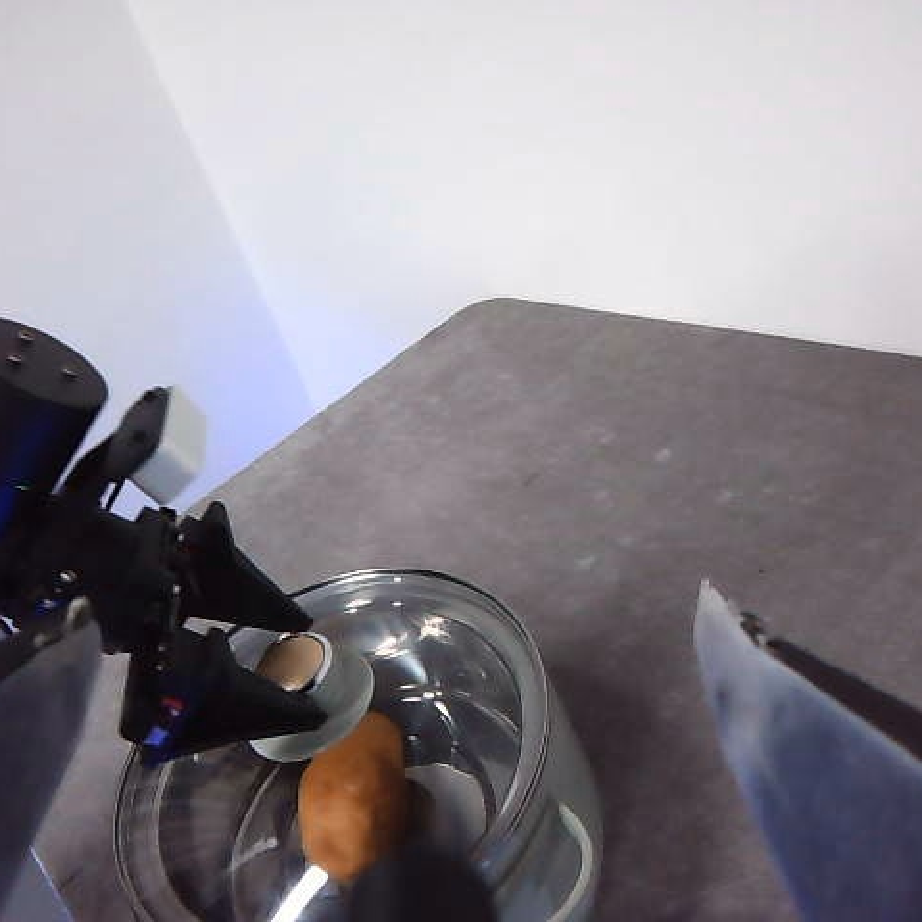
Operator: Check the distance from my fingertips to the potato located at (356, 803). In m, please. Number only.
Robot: 0.361
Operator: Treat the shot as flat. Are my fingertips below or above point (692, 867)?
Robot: above
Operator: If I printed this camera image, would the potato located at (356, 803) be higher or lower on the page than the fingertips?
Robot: lower
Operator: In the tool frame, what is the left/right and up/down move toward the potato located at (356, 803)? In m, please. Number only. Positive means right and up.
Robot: (-0.025, -0.263)
